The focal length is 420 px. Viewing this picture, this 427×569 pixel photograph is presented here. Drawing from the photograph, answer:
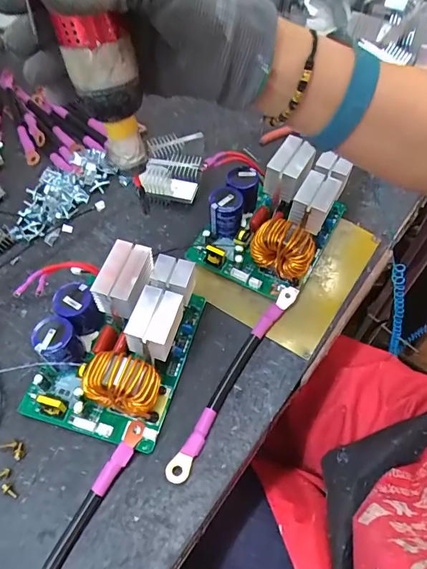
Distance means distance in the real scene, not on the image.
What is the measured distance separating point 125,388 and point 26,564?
140 mm

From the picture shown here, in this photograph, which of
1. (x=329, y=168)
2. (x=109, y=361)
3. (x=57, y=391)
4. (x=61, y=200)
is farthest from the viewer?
(x=61, y=200)

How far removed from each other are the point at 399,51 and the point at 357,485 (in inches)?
20.87

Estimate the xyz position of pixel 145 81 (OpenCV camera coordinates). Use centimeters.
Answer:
(-4.4, -13.3, 27.6)

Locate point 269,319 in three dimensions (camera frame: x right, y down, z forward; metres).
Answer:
(0.052, 0.033, 0.390)

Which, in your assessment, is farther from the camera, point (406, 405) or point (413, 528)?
point (406, 405)

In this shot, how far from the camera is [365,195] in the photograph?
479 mm

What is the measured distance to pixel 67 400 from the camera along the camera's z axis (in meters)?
0.356

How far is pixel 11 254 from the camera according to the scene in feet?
1.486

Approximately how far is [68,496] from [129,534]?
56mm

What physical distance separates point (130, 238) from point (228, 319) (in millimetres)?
148

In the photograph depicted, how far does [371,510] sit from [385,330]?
1.955 ft

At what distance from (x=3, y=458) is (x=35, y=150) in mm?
374

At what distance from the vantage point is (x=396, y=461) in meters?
0.435

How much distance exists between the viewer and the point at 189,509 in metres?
0.316

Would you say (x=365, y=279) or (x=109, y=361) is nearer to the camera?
(x=109, y=361)

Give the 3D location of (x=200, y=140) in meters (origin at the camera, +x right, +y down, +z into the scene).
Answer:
(-0.017, -0.181, 0.526)

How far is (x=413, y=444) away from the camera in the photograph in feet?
1.445

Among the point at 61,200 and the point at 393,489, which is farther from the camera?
the point at 61,200

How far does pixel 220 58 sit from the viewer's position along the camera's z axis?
9.95 inches

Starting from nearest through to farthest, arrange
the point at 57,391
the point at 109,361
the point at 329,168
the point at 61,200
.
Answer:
the point at 109,361 → the point at 57,391 → the point at 329,168 → the point at 61,200

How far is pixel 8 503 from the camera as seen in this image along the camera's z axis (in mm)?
322

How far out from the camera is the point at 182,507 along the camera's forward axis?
0.317 m
